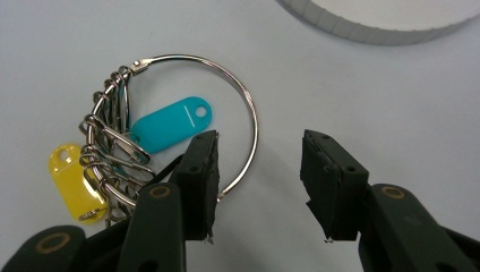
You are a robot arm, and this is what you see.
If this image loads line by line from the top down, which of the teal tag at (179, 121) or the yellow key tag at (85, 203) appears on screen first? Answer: the teal tag
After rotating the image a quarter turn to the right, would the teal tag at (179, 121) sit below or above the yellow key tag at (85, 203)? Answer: below
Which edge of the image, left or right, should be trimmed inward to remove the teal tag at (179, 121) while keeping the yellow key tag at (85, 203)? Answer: right
